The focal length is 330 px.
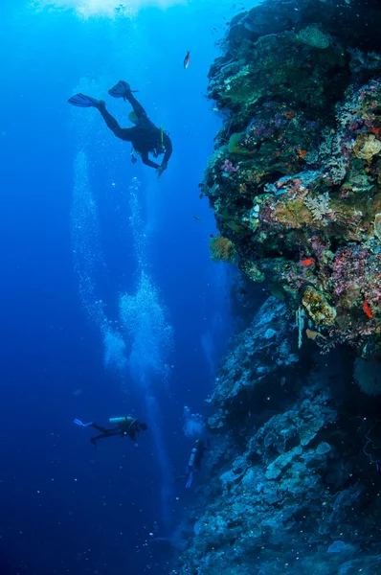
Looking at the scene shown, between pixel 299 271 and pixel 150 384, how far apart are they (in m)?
45.0

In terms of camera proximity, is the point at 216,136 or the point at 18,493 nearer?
the point at 216,136

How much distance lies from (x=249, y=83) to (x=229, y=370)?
30.7ft

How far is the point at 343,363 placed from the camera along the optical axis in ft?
21.6

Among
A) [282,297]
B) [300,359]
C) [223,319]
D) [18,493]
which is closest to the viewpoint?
[282,297]

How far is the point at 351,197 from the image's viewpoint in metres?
3.22

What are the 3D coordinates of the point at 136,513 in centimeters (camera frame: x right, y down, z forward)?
(-443, 1846, 2694)

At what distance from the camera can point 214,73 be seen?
723 cm

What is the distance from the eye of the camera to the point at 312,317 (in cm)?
309

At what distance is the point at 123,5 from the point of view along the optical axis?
3947 cm

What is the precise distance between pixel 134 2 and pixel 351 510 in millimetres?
50790

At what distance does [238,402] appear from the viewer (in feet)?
34.5

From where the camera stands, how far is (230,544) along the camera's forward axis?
767 cm

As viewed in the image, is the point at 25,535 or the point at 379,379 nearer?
the point at 379,379

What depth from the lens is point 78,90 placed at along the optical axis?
52.2 metres

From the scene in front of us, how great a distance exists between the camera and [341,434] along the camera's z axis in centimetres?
629

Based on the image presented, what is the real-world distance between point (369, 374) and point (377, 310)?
95.7 inches

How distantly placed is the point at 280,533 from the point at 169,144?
958 cm

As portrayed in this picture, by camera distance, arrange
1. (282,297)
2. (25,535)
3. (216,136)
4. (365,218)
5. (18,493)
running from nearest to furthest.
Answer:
(365,218) < (282,297) < (216,136) < (25,535) < (18,493)

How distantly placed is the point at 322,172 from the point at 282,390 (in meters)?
7.57

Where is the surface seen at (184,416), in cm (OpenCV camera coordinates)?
(-71, 1467, 3747)

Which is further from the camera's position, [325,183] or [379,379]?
[379,379]

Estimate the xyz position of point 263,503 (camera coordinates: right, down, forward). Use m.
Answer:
(1.63, 4.81, 7.33)
